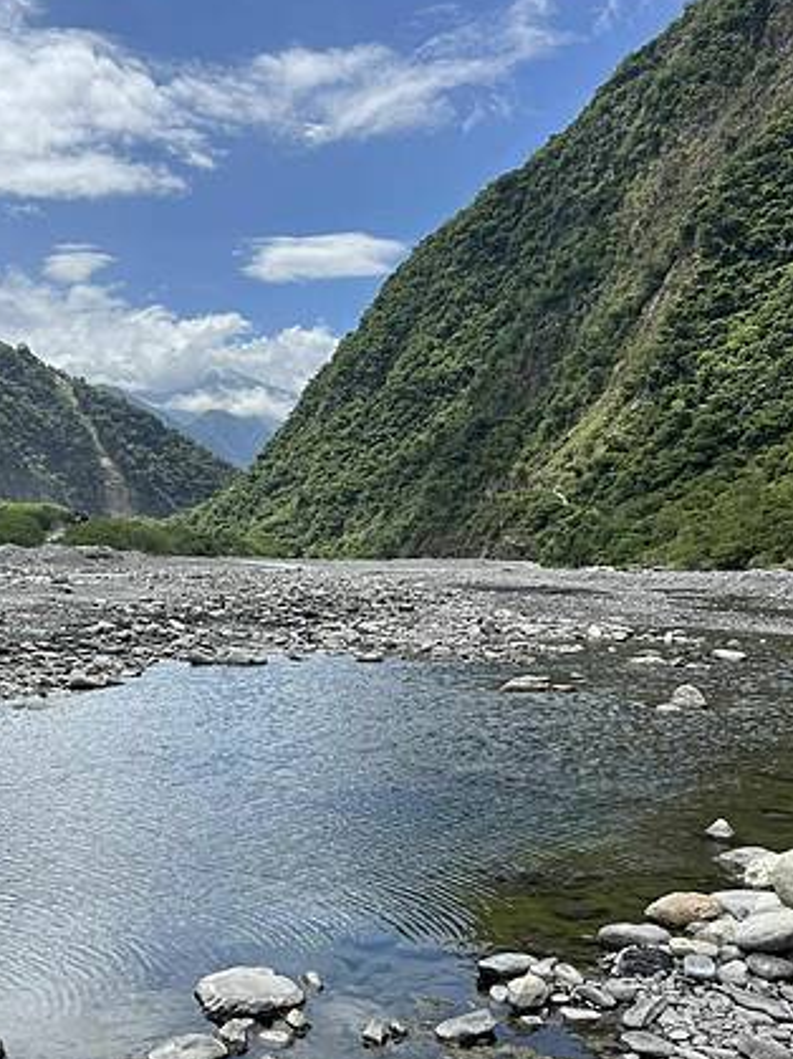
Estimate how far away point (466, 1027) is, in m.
7.07
